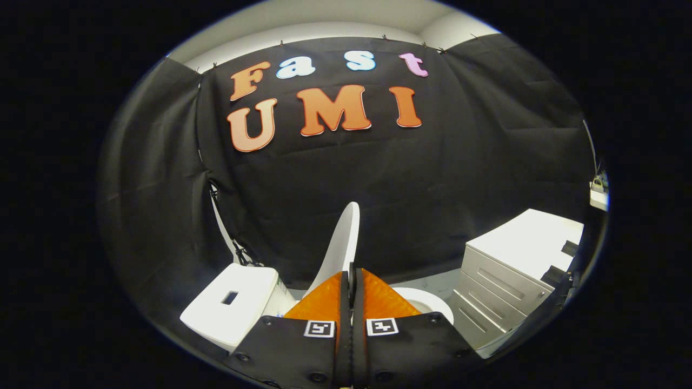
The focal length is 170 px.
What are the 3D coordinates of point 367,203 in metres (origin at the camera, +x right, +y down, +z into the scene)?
(0.106, 0.043, 1.097)

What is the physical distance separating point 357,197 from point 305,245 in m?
0.54

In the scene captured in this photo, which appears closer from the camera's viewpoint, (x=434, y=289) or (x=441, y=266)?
(x=434, y=289)

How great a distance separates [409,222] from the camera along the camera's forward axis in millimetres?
1157

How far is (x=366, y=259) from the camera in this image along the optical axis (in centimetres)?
124.6

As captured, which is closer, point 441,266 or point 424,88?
point 424,88

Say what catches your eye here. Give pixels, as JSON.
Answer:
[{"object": "white plastic toilet lid", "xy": [341, 246]}]

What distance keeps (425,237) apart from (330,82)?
140.8 cm

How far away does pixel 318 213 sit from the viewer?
3.620 feet

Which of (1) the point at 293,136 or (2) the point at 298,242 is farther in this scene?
(2) the point at 298,242

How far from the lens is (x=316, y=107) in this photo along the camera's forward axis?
34.83 inches

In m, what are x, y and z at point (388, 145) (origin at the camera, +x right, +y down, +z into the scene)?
(0.224, -0.360, 0.985)

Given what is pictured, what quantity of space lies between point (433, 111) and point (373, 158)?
0.58 metres

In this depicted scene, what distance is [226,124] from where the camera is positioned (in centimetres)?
88.4

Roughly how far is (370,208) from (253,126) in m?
0.99

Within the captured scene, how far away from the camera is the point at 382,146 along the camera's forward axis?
3.238 ft

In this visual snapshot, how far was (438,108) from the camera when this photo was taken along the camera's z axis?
0.92m

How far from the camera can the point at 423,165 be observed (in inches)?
40.64
